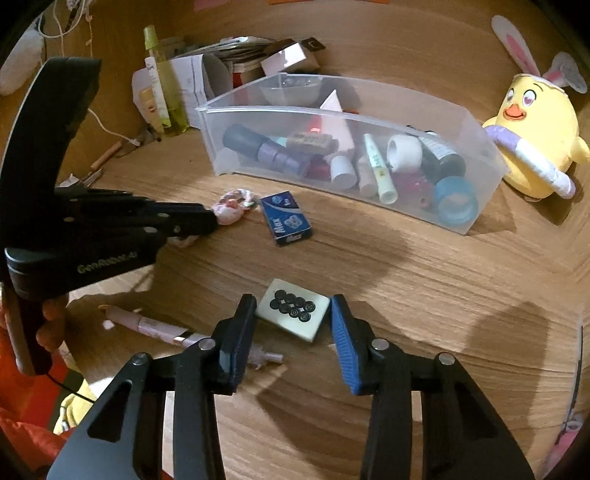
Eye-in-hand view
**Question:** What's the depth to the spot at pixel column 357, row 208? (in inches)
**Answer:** 7.1 inches

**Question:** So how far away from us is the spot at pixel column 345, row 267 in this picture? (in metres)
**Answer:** 0.146 metres

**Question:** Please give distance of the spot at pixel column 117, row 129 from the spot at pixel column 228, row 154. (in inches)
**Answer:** 14.2 inches

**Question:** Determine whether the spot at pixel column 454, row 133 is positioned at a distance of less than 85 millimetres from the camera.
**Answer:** nope

